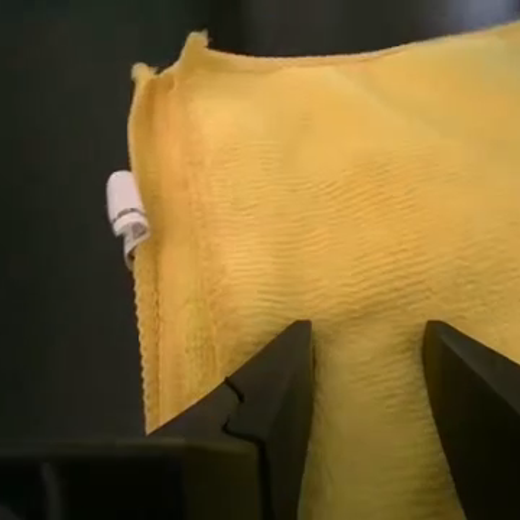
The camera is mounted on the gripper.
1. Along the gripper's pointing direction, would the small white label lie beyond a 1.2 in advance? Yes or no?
no
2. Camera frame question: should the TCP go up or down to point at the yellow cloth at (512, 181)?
up
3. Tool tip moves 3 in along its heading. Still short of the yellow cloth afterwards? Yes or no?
no
